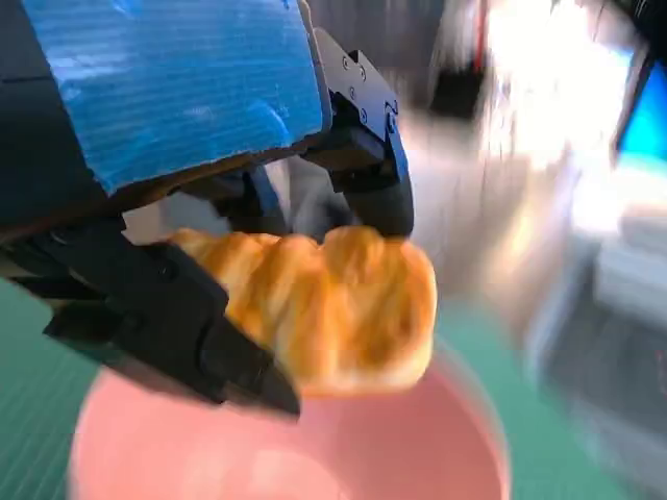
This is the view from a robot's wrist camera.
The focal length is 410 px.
farther from camera (the surface at <45, 463> vs the surface at <590, 459>): surface at <590, 459>
depth of the surface at <627, 294> (inches): 32.9
measured depth of the surface at <603, 338> (inches): 34.4
sensor-to-surface at <355, 485> distance (inches): 9.7
the surface at <533, 382>/the surface at <32, 399> closer to camera: surface at <32, 399>
